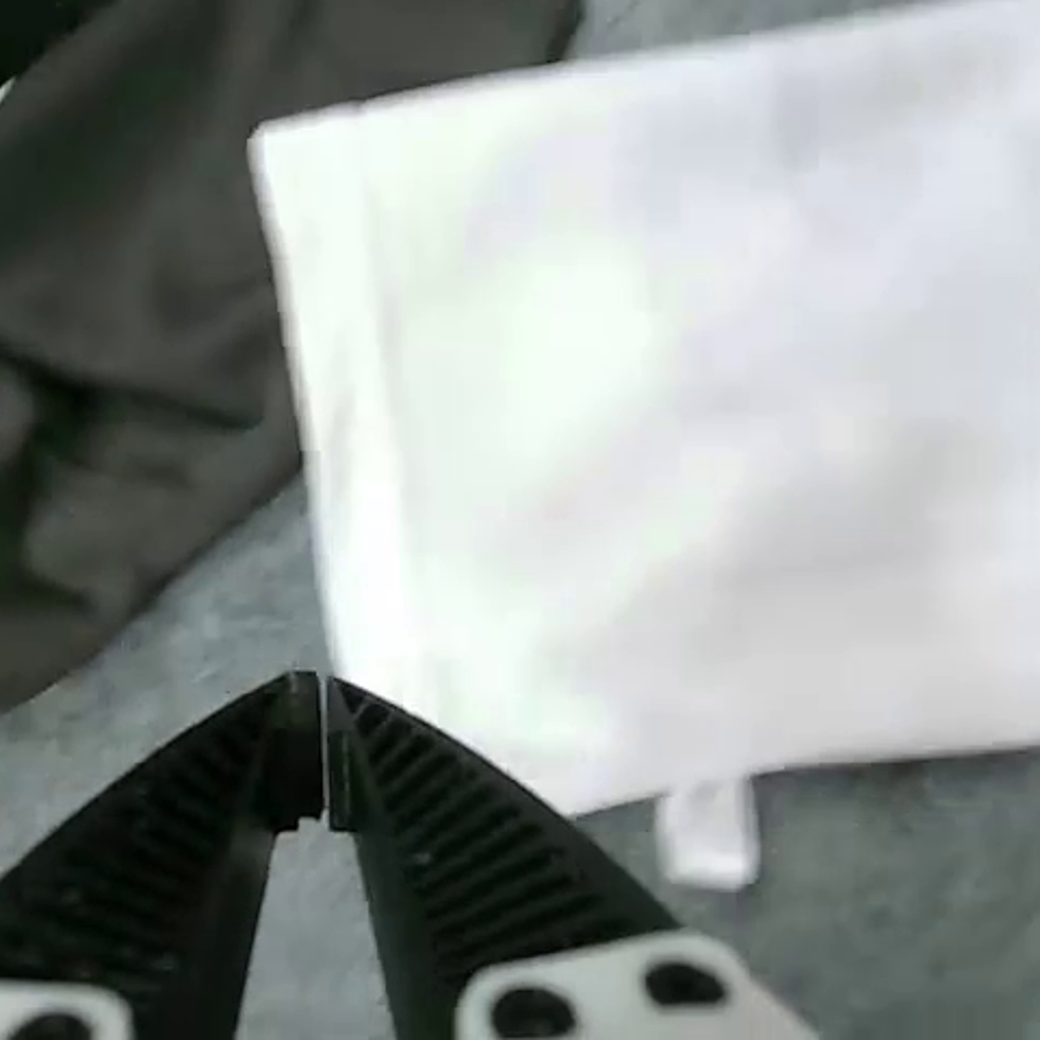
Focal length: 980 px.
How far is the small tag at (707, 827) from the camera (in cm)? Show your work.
Real span ≈ 2.0 cm
Opposite edges: (707, 783), (707, 887)
Apparent span = 887 - 783 = 104 px
Distance = focal length * real span / apparent span = 980 * 2.0 / 104 = 18.8 cm
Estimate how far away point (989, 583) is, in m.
0.200
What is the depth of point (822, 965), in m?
0.196
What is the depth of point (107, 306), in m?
0.204
